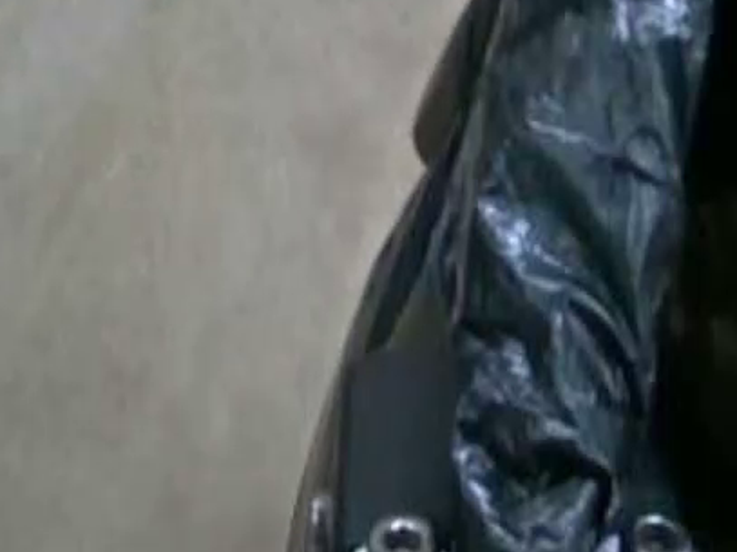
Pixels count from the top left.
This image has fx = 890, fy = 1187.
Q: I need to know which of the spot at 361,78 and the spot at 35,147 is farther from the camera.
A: spot at 361,78
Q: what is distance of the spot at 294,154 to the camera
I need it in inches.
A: 26.0
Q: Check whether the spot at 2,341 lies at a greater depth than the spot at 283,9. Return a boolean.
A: False
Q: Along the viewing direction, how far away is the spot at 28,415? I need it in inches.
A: 19.9
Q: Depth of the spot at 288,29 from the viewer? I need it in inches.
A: 28.5
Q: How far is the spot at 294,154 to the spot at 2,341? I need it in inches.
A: 9.2
